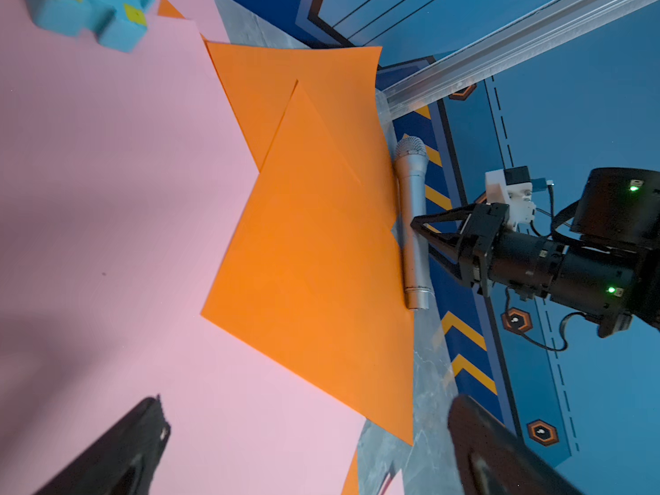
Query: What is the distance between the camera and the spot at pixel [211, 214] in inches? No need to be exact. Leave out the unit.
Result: 6
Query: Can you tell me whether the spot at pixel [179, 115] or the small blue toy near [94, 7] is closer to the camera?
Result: small blue toy near [94, 7]
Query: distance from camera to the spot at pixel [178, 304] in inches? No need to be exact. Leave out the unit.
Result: 5
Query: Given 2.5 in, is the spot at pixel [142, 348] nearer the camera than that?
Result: No
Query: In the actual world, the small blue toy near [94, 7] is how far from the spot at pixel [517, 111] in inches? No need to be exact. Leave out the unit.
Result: 22
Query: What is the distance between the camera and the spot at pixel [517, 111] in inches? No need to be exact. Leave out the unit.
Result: 19
